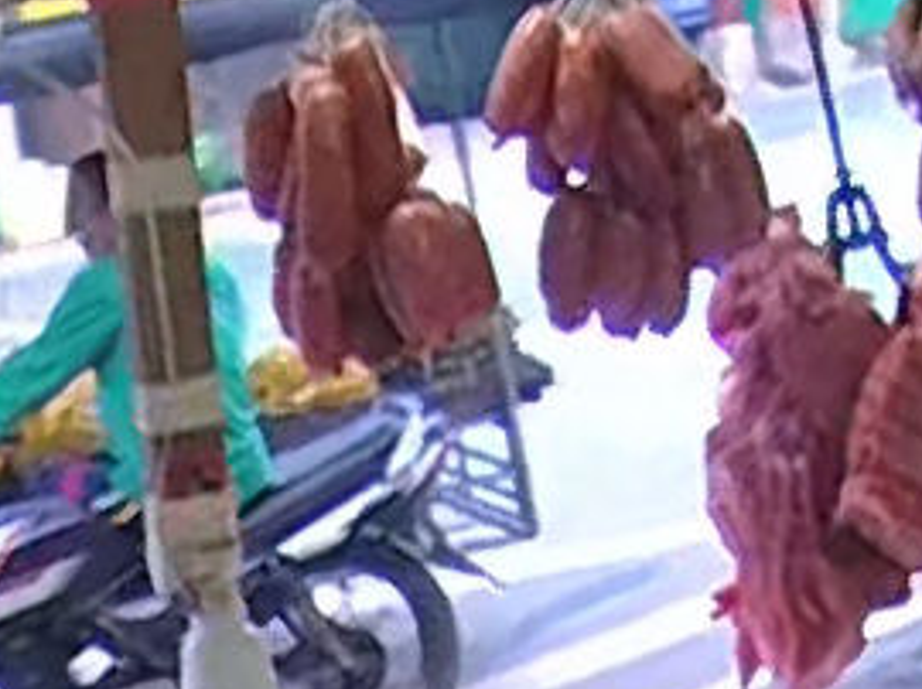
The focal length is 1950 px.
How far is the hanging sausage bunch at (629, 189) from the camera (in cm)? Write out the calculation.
Edges: (629, 1), (629, 337)
True span ≈ 19.0 cm
Span in pixels = 337 - 1 = 336 px
Depth = focal length * true span / span in pixels = 1950 * 19.0 / 336 = 110.3 cm
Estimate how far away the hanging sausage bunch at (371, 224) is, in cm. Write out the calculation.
Edges: (300, 63), (449, 348)
True span ≈ 16.6 cm
Span in pixels = sqrt((449 - 300)^2 + (348 - 63)^2) = 322 px
Depth = focal length * true span / span in pixels = 1950 * 16.6 / 322 = 100.5 cm
